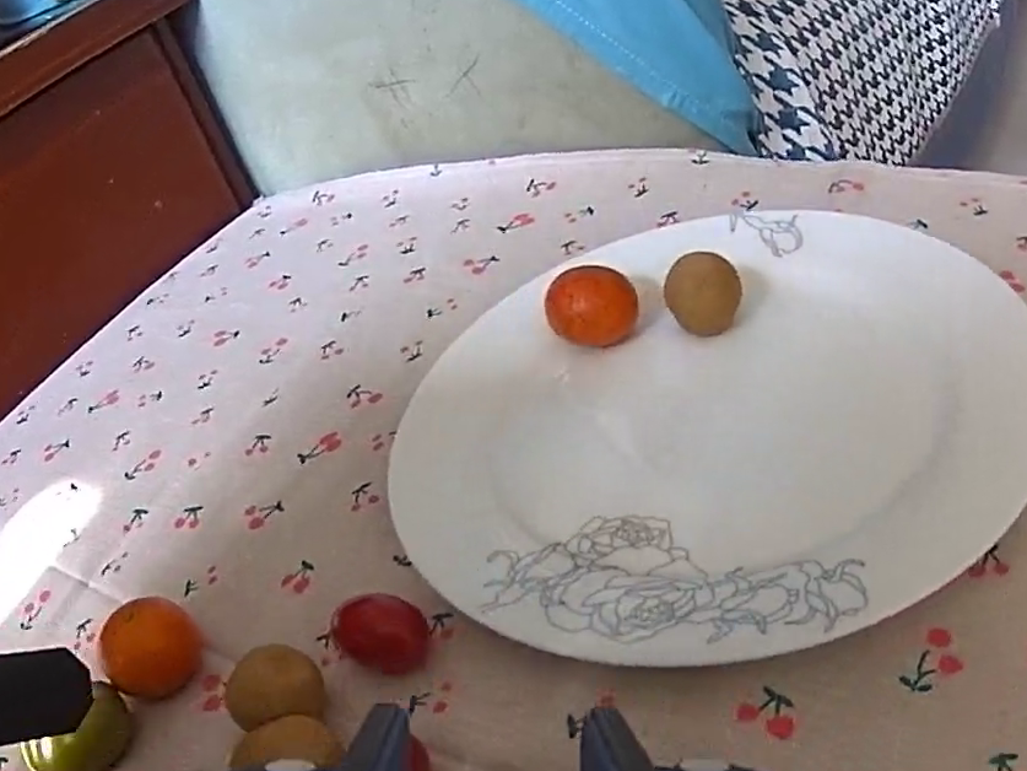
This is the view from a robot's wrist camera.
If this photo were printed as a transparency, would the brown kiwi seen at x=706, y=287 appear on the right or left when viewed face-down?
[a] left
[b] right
a

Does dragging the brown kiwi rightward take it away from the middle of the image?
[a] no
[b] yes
b

